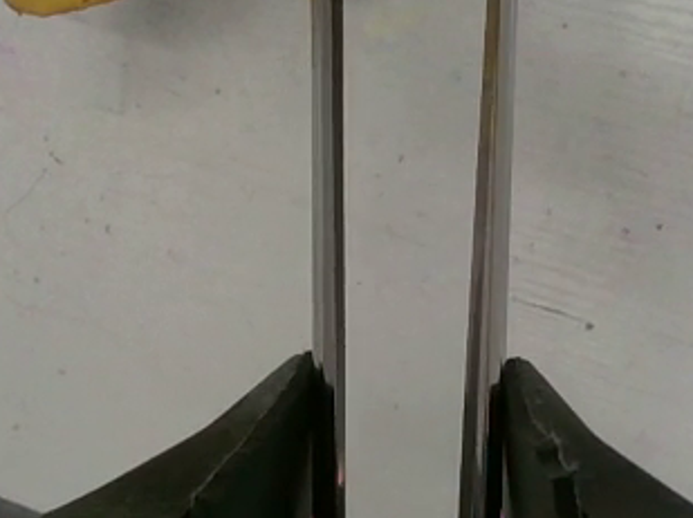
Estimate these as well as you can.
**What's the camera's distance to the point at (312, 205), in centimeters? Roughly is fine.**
~31 cm

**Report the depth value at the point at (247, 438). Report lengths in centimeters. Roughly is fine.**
~11 cm

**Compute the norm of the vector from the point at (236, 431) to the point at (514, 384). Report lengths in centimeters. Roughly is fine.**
~4 cm

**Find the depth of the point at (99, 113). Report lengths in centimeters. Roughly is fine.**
~34 cm

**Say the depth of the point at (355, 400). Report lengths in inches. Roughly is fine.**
~13 in

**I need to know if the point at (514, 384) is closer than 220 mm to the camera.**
yes

